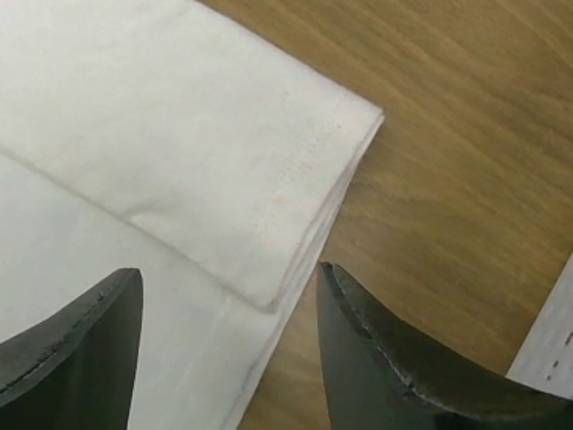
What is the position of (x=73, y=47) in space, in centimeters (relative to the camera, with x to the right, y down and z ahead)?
(-7.7, -6.1, 21.5)

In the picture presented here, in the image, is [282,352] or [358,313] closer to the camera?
[358,313]

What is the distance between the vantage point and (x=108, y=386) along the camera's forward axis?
11.1 centimetres

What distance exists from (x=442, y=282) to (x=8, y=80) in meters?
0.177

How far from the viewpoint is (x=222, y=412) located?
219 mm

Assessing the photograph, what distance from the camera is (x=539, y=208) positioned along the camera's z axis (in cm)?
24.6

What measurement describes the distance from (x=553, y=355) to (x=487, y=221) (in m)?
0.056

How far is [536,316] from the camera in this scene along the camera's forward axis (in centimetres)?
24.2

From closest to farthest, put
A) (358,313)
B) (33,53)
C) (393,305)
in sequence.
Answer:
(358,313), (33,53), (393,305)

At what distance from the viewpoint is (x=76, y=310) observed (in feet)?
0.360

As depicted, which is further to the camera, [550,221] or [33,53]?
[550,221]

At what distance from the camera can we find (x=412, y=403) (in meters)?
0.069

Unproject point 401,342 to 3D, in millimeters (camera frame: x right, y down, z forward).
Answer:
(18, 20, 96)

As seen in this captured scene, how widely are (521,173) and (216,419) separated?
0.150 m

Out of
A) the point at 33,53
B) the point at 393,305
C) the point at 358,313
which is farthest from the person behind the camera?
the point at 393,305

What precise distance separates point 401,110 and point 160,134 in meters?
0.093

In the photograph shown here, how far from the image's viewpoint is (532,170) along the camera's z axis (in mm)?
246

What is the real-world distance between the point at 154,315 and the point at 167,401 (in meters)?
0.031

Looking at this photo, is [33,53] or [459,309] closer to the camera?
[33,53]

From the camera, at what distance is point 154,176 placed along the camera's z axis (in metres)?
0.217

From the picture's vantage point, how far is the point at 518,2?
25.0 cm

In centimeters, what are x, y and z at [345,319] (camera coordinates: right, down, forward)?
(1.0, 1.8, 10.6)

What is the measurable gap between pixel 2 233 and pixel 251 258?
0.089m
